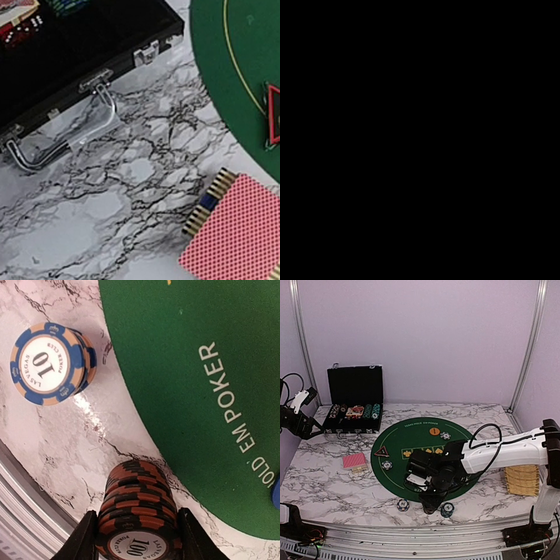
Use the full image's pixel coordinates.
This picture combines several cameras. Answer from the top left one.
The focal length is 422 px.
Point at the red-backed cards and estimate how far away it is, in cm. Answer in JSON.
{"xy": [244, 236], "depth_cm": 31.6}
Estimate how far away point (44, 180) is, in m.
0.359
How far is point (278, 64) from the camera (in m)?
0.408
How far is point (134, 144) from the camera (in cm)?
37.4
